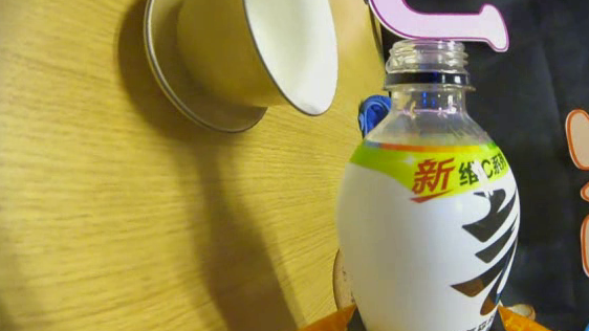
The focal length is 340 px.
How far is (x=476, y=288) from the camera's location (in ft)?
0.259

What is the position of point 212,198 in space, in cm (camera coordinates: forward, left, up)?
(17.3, 4.4, -1.9)

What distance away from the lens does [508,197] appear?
0.078 meters

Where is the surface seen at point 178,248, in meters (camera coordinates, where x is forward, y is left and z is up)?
(0.141, 0.055, -0.040)

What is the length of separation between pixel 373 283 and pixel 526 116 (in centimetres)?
60.9

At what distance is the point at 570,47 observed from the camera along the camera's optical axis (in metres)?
0.458

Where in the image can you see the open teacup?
[251, 28]

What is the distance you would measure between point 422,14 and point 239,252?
25.32 inches

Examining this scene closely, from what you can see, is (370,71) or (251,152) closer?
(251,152)

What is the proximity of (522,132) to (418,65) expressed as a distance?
1.907 feet

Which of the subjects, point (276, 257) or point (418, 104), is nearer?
point (418, 104)

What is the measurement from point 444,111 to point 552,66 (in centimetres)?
62.7

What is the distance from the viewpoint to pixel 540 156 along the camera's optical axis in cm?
50.2

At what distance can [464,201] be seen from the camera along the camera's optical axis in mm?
75

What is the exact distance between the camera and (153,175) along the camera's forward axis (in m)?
0.140

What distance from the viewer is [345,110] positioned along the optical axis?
421mm

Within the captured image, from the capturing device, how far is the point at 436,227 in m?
0.077

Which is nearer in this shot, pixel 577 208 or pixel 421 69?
pixel 421 69
